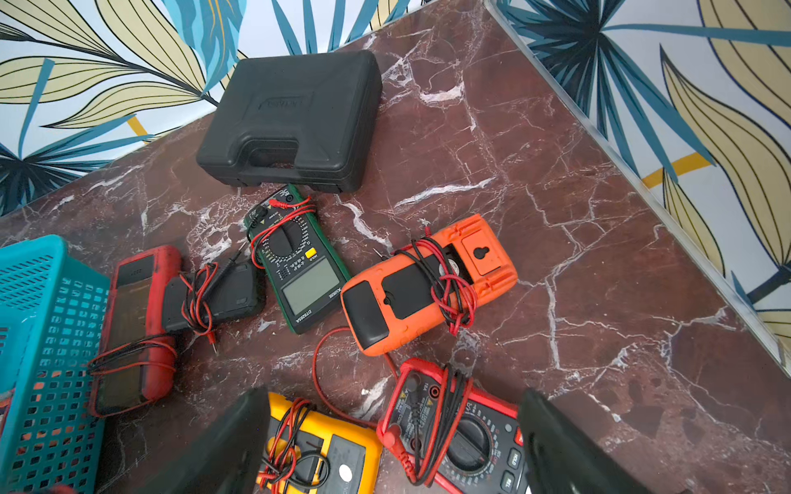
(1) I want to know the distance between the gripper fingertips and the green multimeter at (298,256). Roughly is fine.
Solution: 27 cm
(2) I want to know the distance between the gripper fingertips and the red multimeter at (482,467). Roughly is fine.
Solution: 18 cm
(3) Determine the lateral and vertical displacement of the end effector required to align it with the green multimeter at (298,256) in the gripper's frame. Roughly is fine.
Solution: left 11 cm and down 8 cm
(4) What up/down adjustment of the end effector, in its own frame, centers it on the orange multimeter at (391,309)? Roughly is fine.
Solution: down 8 cm
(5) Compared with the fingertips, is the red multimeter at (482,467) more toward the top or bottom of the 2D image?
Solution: bottom
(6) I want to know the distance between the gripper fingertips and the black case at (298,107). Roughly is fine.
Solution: 38 cm
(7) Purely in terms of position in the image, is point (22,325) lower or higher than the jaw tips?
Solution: higher
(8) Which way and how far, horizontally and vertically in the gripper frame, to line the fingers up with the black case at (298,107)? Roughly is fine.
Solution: left 13 cm and up 7 cm
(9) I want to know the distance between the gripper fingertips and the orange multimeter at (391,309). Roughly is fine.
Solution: 17 cm
